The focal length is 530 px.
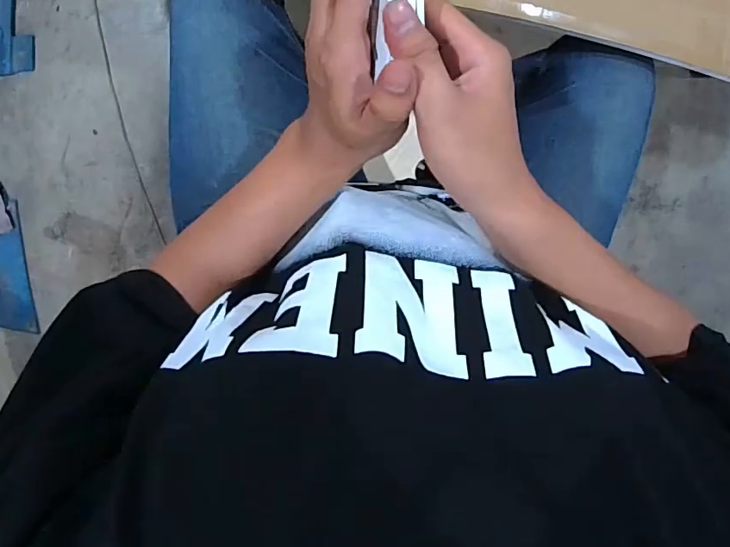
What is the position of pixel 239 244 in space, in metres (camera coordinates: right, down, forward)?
(-0.086, -0.018, 0.358)

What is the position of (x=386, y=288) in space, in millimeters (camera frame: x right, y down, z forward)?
(11, 8, 286)

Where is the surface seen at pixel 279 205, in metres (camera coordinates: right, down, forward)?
(-0.058, -0.046, 0.353)

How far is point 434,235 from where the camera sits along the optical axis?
337 mm

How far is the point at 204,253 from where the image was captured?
364mm

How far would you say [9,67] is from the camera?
1174 mm

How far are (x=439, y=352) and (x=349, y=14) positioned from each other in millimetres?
186

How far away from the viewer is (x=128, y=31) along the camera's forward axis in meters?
1.16

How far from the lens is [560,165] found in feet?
1.76

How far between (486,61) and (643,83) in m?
0.43

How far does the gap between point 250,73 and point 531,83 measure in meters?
0.38

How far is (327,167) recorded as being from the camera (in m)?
0.35

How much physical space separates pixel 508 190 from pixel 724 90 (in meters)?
1.34

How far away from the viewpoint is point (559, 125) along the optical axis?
21.76 inches

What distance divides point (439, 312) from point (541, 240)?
0.09m

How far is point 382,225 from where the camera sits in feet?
1.11

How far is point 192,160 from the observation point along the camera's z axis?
1.702 feet

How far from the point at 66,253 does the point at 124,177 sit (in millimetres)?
317
